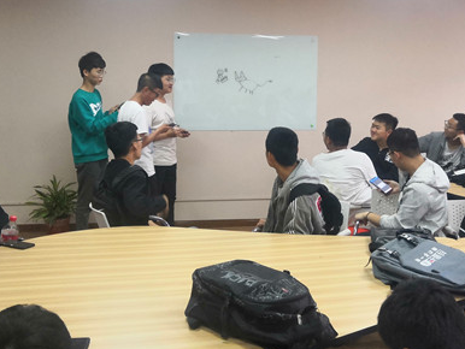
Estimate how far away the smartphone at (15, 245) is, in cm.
283.7
